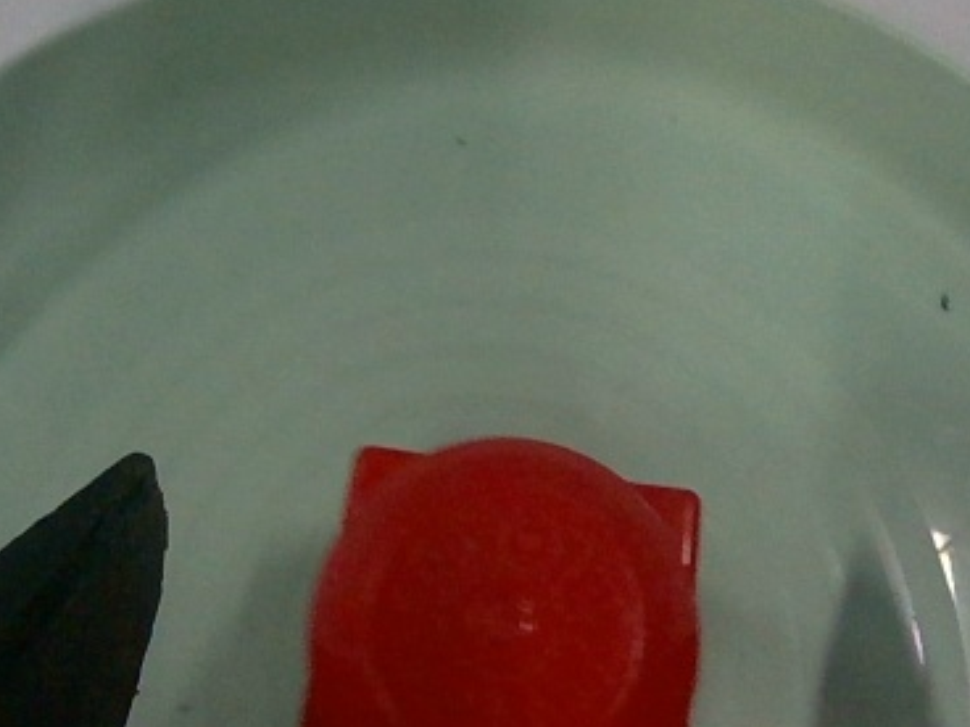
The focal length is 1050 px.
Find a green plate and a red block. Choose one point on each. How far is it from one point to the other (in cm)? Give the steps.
Green plate: at (604, 196), depth ≈ 14.8 cm
Red block: at (504, 630), depth ≈ 8.4 cm
Offset in the image plane ≈ 4.1 cm
Depth offset = 14.8 - 8.4 = 6.4 cm
Total distance = √(offset in the image plane² + depth offset²) = √(4.1² + 6.4²) = 7.6 cm
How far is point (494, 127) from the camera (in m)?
0.15
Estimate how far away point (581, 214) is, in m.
0.15
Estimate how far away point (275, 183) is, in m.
0.15
